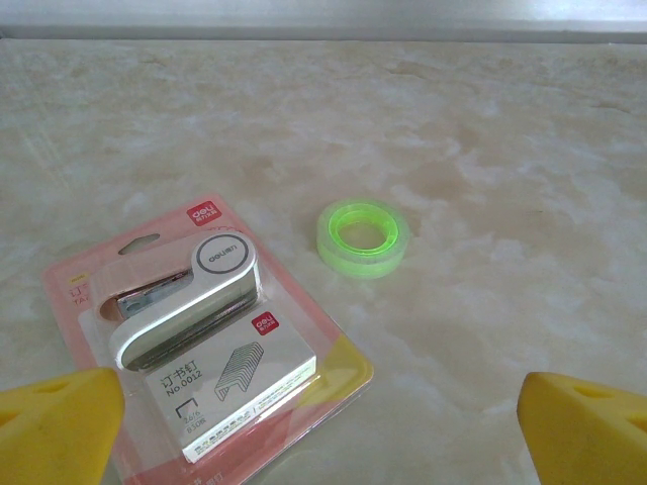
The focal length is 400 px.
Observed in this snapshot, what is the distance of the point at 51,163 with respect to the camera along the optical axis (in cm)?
24.4

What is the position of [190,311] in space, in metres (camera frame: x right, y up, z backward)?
(-0.049, -0.025, -0.153)

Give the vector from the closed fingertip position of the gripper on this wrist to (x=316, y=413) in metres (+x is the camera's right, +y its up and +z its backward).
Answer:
(-0.001, -0.029, -0.055)

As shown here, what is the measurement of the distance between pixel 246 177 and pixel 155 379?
132mm

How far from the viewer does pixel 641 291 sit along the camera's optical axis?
0.630 feet

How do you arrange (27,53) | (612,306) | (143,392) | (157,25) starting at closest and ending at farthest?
(143,392)
(612,306)
(27,53)
(157,25)

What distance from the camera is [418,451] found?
144 millimetres

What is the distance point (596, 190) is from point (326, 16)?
279mm

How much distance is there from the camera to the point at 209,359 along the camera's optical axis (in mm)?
150

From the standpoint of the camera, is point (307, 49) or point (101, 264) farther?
point (307, 49)

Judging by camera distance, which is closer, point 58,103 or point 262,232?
point 262,232

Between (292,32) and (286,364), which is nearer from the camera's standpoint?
(286,364)

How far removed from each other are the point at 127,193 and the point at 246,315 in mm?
118

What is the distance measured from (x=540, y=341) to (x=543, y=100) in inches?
8.64

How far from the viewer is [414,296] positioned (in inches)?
7.36

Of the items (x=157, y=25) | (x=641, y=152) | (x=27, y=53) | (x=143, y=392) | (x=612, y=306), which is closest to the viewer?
(x=143, y=392)

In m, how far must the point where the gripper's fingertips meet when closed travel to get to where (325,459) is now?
0.064

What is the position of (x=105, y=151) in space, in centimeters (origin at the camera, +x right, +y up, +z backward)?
(-13.6, 6.1, -25.3)

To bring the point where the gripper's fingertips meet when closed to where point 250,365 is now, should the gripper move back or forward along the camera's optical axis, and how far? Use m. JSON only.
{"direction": "forward", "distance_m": 0.054}

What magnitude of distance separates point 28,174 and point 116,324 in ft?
0.463

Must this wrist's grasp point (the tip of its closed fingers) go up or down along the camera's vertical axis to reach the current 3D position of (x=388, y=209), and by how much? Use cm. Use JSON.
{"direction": "up", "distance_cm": 5.4}

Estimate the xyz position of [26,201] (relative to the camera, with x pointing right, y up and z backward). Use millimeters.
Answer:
(-164, 25, -222)

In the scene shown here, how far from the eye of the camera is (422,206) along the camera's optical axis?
8.90 inches

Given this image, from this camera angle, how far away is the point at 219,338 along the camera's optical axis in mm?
155

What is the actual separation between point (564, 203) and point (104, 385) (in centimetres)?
24.6

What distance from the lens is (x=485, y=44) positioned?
1.217 ft

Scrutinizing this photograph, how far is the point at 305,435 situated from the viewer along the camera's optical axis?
5.74 inches
